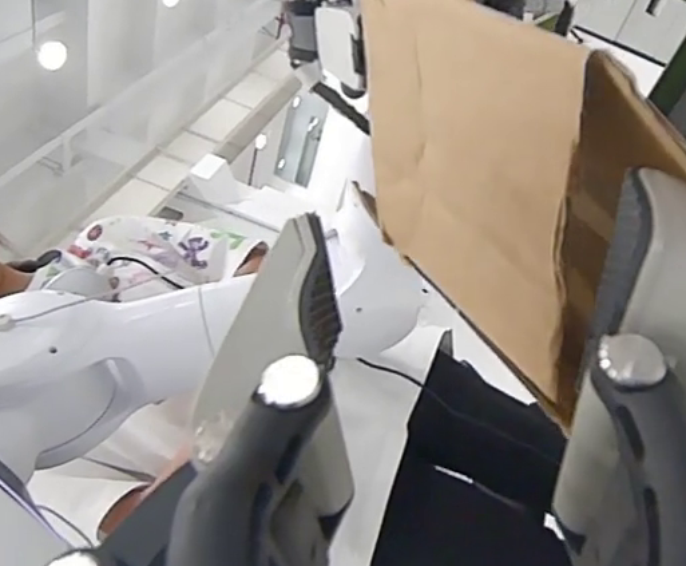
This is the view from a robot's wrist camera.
(1) From the camera's point of view, which is nearer: the point at (x=175, y=390) or the point at (x=395, y=444)?
Solution: It looks like the point at (x=175, y=390) is nearer.
(2) In this picture, how far from the camera is the point at (x=415, y=514) in millimetres?
Solution: That's 911 mm.
(3) how far between the point at (x=301, y=483) and the point at (x=175, y=390)
Give it in millimetres.
Solution: Somewhere around 520 mm.
(4) Which object, the point at (x=301, y=483) or the point at (x=458, y=442), has more distance to the camera?
Solution: The point at (x=458, y=442), it's more distant.
